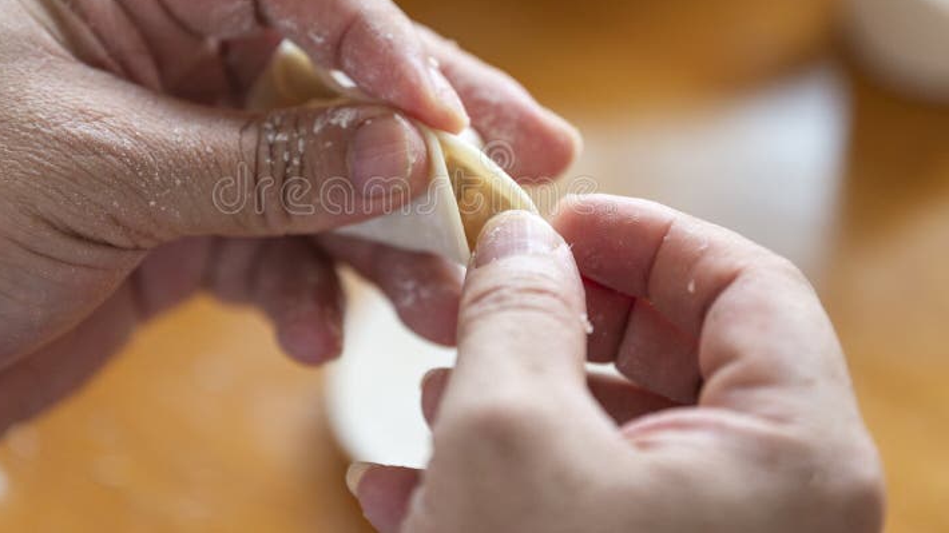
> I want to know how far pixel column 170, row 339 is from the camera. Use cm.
I'd say 40.7 cm.
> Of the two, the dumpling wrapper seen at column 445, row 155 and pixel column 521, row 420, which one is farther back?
It would be the dumpling wrapper seen at column 445, row 155.
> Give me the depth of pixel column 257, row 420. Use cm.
Pixel column 257, row 420 sits about 39.2 cm away.
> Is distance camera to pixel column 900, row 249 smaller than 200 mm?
no
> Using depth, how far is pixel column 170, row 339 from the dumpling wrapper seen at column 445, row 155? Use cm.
Roughly 12.0 cm in a straight line.
